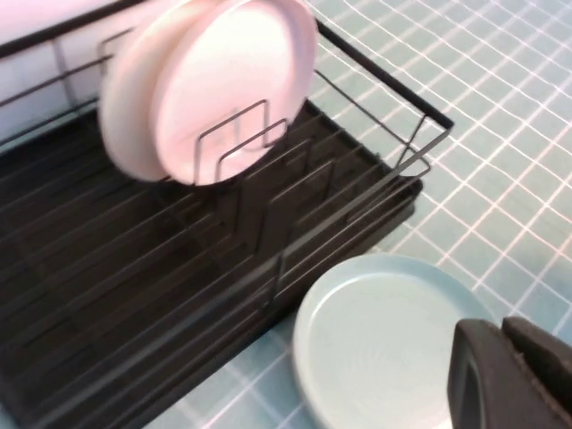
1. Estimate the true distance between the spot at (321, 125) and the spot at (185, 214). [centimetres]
19.9cm.
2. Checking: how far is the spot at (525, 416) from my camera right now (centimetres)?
7.8cm.
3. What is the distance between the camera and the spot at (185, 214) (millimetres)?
540mm.
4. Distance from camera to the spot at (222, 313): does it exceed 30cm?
Yes.
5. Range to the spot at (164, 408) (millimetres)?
444mm.
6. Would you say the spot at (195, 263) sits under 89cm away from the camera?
Yes.
